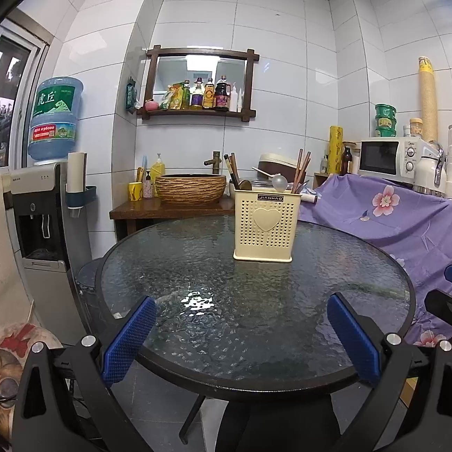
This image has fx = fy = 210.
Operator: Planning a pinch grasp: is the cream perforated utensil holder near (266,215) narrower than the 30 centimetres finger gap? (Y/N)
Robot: Y
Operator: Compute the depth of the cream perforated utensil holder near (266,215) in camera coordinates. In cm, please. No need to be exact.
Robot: 45 centimetres, roughly.
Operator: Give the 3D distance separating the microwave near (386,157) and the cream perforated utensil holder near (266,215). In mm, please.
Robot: Approximately 966 millimetres.
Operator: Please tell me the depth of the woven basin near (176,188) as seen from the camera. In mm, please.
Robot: Roughly 958 millimetres from the viewpoint.
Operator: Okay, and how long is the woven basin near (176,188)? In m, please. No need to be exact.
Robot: 0.35 metres end to end.
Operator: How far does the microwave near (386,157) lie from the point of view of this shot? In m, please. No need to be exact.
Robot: 0.93 metres, roughly.
